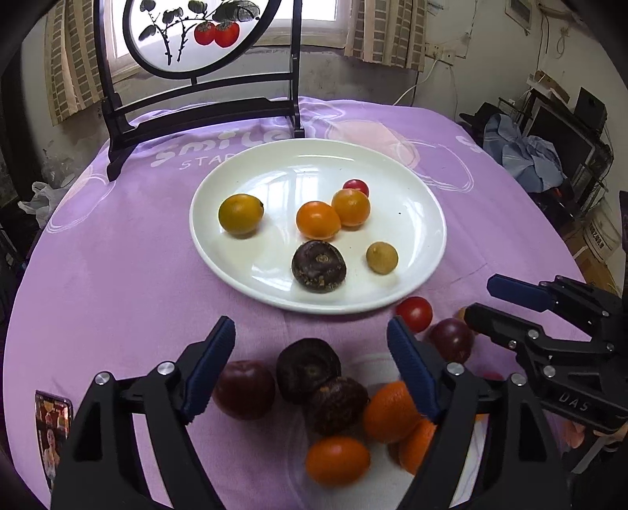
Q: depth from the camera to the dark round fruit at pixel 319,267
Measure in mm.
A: approx. 179 mm
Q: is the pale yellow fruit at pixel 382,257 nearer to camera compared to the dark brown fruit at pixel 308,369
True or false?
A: false
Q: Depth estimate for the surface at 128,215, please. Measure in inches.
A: approx. 9.4 in
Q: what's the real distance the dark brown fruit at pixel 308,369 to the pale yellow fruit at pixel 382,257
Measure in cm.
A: approx. 10.5 cm
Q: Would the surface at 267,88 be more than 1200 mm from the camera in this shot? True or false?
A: false
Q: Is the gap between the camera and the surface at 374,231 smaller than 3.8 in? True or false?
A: false
